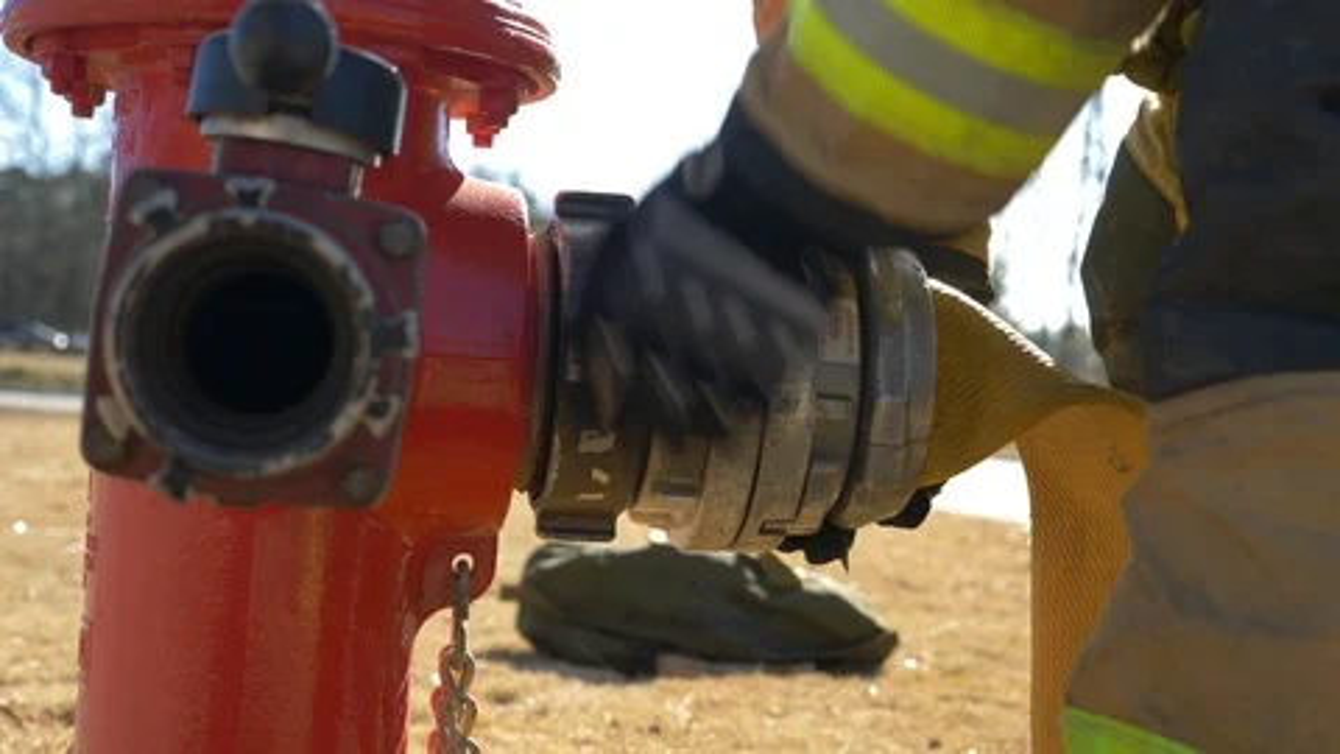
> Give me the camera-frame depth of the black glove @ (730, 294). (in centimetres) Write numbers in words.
one hundred forty-one centimetres
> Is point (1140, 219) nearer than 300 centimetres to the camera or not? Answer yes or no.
yes
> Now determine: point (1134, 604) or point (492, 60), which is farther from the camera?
point (492, 60)
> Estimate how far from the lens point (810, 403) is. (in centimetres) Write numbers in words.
one hundred fifty-three centimetres
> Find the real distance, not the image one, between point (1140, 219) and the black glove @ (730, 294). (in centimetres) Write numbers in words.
forty-three centimetres
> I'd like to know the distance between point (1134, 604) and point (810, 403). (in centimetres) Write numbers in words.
twenty-four centimetres
